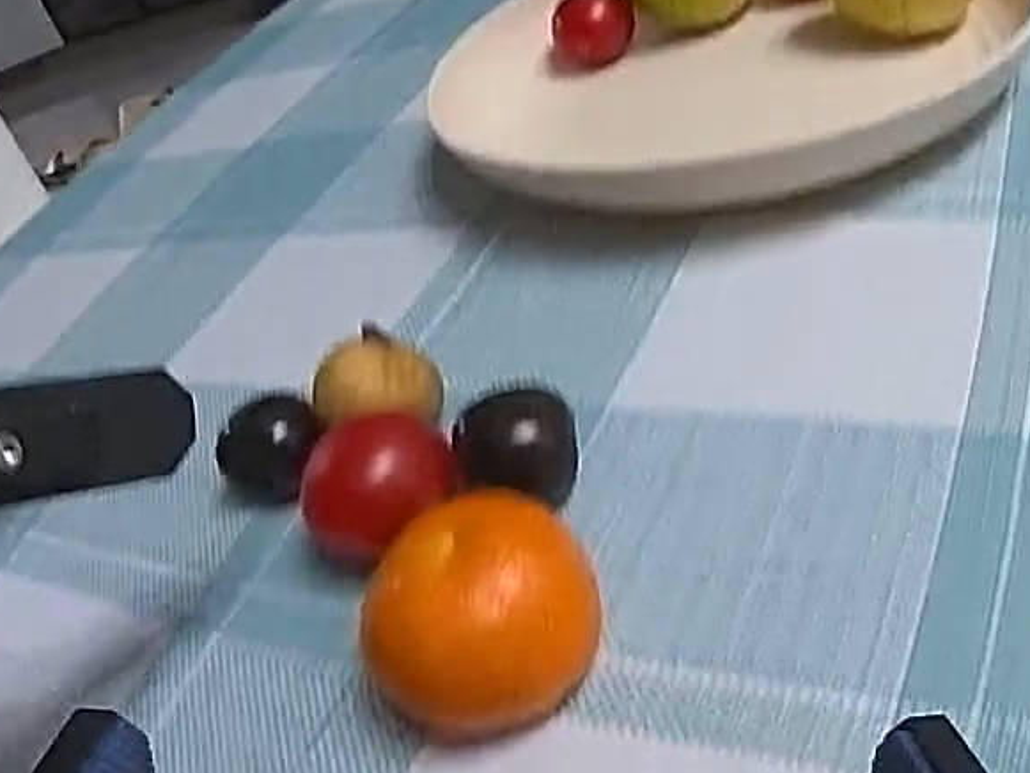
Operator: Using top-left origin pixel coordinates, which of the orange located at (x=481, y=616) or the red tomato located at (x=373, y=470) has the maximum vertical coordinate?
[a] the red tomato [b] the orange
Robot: [b]
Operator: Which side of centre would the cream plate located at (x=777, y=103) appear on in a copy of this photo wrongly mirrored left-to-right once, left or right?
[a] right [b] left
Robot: [b]
